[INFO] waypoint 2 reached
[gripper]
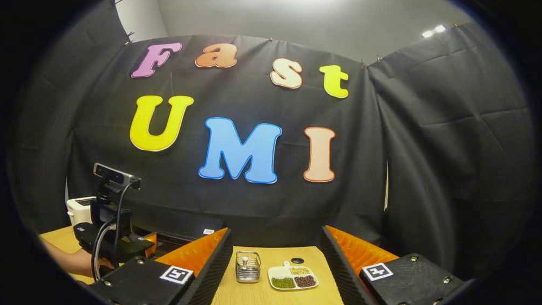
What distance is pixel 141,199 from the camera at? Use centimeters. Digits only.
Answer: 62.6
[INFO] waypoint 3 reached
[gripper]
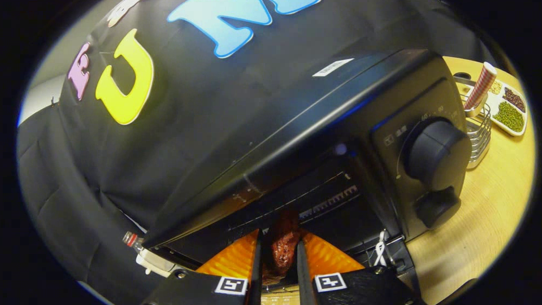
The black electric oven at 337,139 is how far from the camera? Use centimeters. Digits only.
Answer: 6.3
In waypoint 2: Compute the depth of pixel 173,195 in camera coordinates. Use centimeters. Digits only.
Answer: 66.2
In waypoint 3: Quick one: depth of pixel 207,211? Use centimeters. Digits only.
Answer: 9.1
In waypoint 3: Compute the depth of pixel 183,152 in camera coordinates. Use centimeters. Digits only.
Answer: 48.2
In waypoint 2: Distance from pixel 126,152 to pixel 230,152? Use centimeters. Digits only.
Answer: 54.8
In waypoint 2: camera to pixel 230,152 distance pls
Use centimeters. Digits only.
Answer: 73.8
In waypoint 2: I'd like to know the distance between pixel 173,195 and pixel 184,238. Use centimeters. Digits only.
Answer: 39.1
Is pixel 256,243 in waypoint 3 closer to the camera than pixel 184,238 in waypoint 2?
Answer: yes
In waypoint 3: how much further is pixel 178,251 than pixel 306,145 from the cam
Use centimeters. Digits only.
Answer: 10.3
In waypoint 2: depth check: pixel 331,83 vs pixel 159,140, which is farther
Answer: pixel 331,83
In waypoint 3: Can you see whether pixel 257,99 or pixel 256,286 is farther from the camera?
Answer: pixel 257,99
